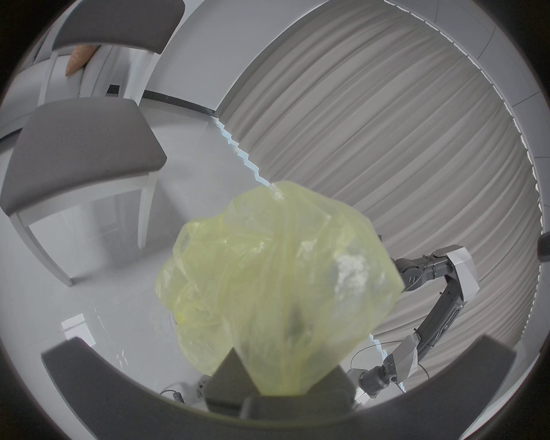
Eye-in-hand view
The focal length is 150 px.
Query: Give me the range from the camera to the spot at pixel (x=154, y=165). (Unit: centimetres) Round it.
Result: roughly 24 cm
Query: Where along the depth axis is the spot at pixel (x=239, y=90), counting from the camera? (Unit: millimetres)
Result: roughly 1445 mm
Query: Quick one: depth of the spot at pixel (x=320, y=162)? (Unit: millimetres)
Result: roughly 1284 mm
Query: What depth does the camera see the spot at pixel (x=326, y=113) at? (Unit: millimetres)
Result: roughly 1103 mm
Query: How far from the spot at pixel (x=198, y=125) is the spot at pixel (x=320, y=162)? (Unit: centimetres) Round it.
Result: roughly 137 cm
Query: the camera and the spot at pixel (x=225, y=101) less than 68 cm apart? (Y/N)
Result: N
